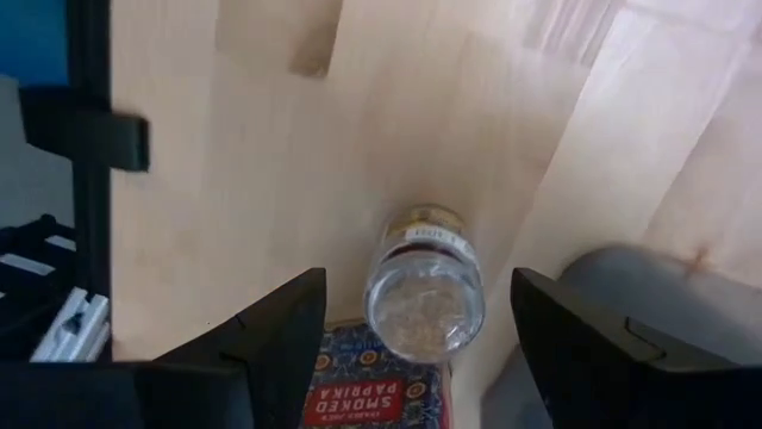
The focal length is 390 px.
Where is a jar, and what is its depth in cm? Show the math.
Location: (424, 293)
Opposite edges: (366, 291), (480, 277)
Size in the image = √((480 - 366)² + (291 - 277)²) = 115 px
True size ≈ 3.7 cm
Distance = focal length · true size / size in the image = 390 · 3.7 / 115 = 12.5 cm
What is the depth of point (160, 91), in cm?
16.1
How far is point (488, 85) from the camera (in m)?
0.143
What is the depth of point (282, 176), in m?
0.167
